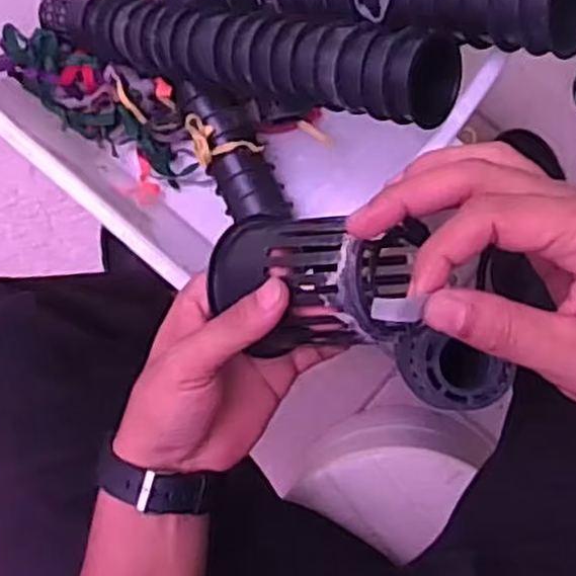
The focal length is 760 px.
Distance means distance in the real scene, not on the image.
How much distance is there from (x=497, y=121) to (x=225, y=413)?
26.91 inches

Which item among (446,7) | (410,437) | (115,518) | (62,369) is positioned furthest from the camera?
(410,437)

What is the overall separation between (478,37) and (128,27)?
389 mm

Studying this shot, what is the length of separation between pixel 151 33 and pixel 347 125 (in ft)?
0.843

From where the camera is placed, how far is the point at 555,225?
27.2cm

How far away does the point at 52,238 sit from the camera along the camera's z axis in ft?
3.267

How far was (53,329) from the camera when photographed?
49.6cm

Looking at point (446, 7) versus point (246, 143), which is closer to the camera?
point (446, 7)

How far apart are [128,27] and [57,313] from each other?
0.430 m

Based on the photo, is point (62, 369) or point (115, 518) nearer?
point (115, 518)

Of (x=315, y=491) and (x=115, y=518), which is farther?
(x=315, y=491)

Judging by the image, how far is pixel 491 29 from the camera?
59.4 cm

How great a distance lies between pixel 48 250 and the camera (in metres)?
0.993

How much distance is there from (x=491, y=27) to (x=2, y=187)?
26.68 inches

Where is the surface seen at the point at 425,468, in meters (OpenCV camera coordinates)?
(0.116, 0.151, 0.628)

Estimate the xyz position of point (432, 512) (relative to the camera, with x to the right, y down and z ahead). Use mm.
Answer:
(121, 187, 621)

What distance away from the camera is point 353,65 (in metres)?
0.629

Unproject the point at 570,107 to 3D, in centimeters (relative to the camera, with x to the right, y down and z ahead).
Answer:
(35.5, -22.6, 93.6)

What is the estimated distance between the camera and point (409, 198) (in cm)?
30.1

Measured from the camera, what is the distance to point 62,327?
1.634ft

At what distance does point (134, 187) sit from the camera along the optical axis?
94.2cm

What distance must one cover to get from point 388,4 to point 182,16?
232 mm

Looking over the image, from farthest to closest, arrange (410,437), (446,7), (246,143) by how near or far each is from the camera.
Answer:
(246,143) → (410,437) → (446,7)
